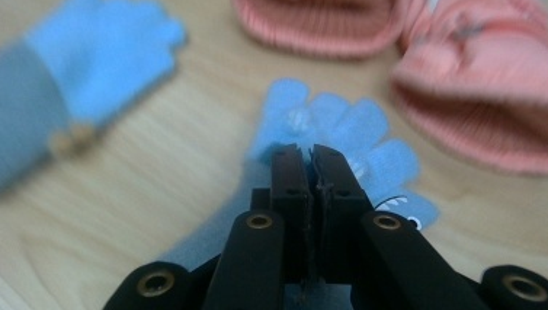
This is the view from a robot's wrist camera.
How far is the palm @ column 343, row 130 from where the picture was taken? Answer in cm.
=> The camera is 12.2 cm from the palm @ column 343, row 130.
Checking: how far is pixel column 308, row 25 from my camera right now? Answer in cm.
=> Close to 18.0 cm.
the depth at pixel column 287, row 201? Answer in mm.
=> Approximately 73 mm.
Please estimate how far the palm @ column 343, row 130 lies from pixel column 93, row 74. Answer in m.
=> About 0.124 m.
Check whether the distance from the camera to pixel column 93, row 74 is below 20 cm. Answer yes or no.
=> Yes.
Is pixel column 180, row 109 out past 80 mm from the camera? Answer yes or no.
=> Yes.
